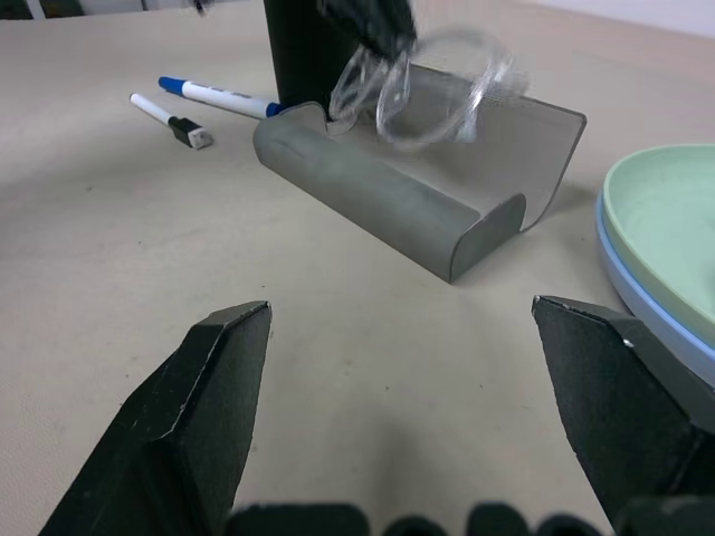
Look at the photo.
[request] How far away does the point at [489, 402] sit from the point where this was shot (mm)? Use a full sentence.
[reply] The camera sees the point at [489, 402] at a depth of 148 mm.
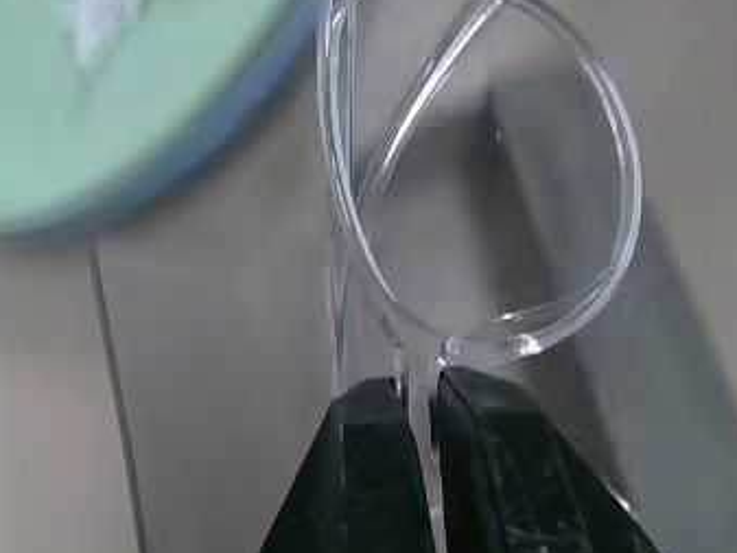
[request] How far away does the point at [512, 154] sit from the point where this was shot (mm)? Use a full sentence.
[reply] The camera sees the point at [512, 154] at a depth of 166 mm.
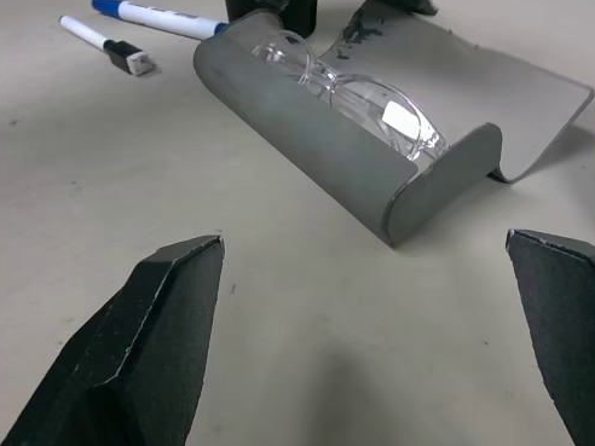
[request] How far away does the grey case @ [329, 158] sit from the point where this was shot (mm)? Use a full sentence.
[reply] The camera sees the grey case @ [329, 158] at a depth of 182 mm.
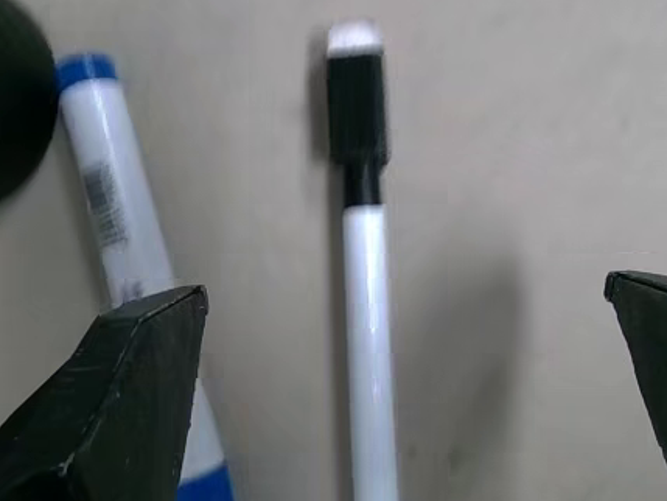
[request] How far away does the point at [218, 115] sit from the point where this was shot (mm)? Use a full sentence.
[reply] The camera sees the point at [218, 115] at a depth of 141 mm.
